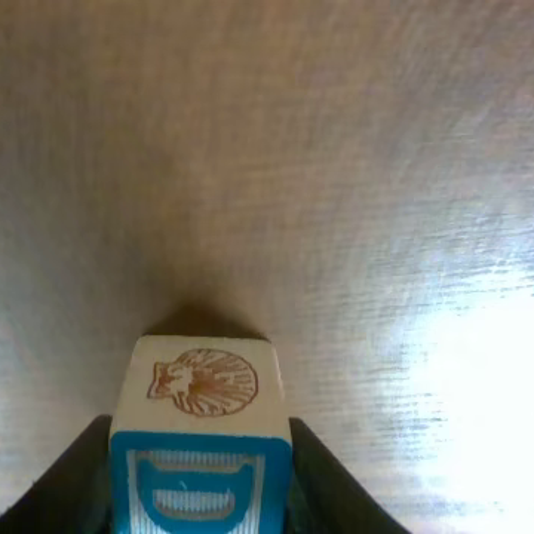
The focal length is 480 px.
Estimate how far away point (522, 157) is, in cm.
8.8
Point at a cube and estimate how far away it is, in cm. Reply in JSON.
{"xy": [202, 444], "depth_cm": 7.3}
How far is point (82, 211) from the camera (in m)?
0.096
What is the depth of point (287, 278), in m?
0.099
